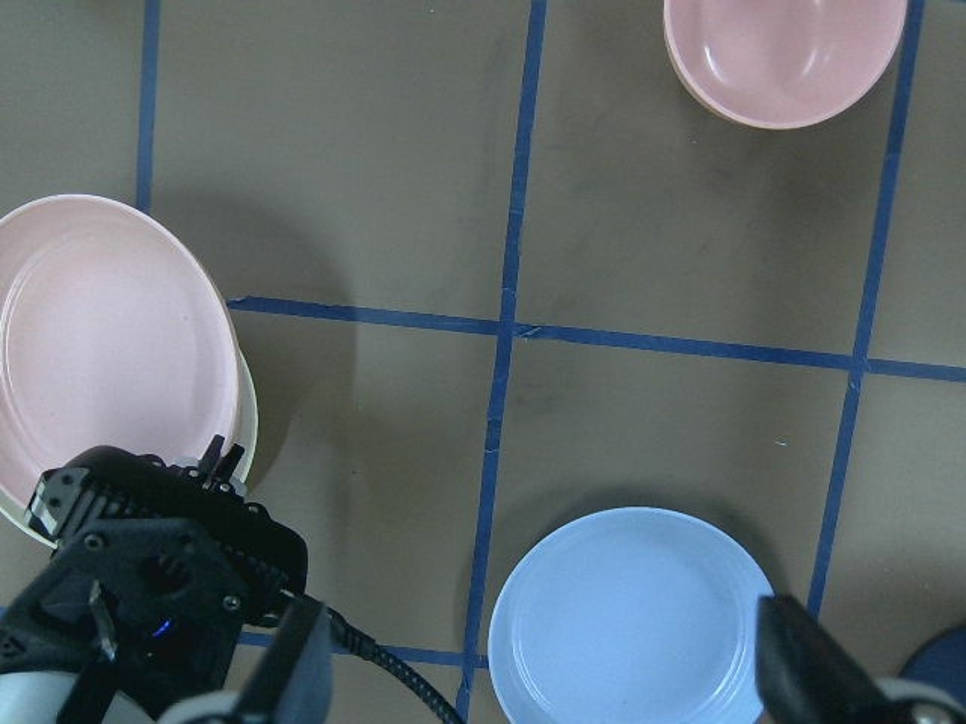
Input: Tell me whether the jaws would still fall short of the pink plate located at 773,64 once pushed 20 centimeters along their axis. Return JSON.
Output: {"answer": true}
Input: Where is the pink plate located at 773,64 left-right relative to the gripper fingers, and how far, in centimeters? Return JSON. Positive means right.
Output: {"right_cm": 16.6}
